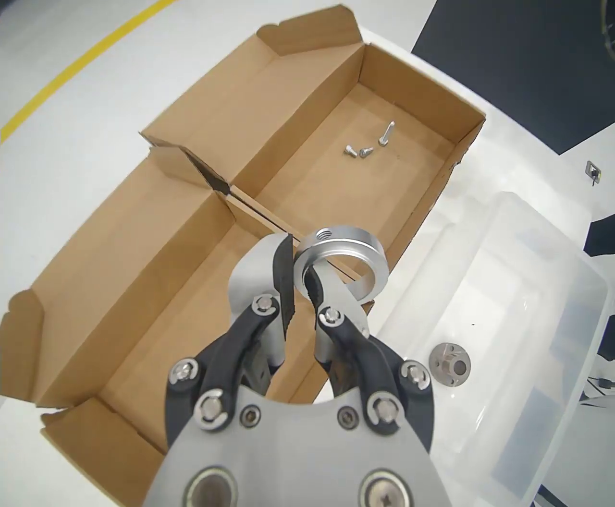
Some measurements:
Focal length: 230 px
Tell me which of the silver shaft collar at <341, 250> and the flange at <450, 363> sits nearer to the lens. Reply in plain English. The silver shaft collar is closer to the camera.
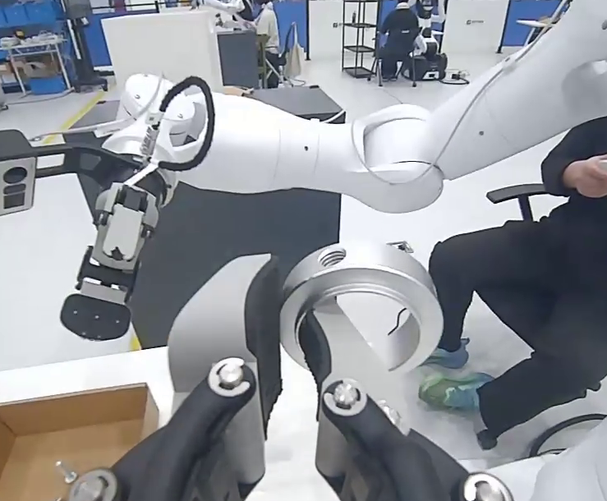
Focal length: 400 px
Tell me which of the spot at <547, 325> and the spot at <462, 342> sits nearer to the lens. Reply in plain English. The spot at <547, 325> is closer to the camera.
